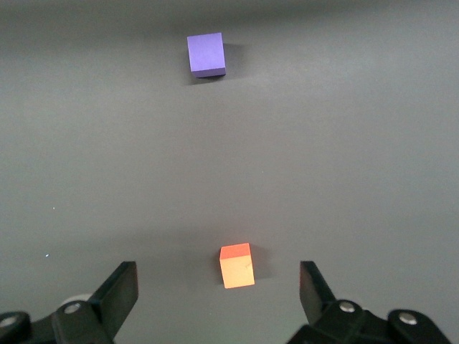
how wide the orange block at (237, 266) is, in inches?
about 2.5 in
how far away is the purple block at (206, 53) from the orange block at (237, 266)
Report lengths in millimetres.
about 406 mm
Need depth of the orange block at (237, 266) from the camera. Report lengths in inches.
about 21.6 in
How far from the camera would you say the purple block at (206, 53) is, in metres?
about 0.492 m
